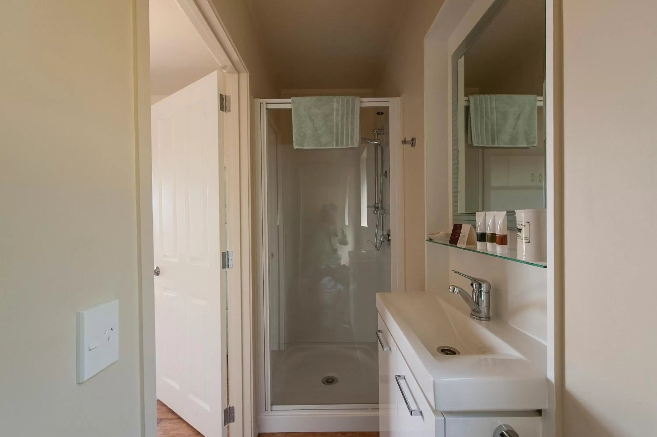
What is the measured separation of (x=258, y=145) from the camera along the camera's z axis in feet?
5.94

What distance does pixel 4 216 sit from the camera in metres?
0.37

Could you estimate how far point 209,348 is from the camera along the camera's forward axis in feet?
5.24

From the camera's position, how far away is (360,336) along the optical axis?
261 cm

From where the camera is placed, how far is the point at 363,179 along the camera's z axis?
2.61m

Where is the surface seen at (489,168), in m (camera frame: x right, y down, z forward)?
(0.60, -0.19, 1.10)

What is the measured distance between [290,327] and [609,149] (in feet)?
8.02

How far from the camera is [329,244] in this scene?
2.72 metres

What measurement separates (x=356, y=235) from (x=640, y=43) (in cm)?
226

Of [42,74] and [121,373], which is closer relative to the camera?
[42,74]

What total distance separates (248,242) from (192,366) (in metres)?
0.81

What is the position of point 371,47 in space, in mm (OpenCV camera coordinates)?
(318, -1264, 2197)

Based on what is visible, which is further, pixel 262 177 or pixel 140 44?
pixel 262 177

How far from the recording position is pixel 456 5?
115cm

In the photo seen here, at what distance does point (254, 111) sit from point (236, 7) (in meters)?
0.51

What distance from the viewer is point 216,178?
1.52 meters

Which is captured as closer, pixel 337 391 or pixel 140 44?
pixel 140 44

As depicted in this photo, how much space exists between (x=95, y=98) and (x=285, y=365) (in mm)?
2133

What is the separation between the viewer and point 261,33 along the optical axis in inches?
78.1

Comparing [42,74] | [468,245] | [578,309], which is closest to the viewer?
[42,74]

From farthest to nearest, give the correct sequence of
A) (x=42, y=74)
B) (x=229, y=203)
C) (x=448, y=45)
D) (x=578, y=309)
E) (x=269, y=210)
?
(x=269, y=210) > (x=229, y=203) > (x=448, y=45) > (x=578, y=309) > (x=42, y=74)

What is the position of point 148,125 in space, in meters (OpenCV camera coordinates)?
(-0.41, -0.21, 0.67)

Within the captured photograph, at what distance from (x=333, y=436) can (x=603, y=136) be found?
6.33ft
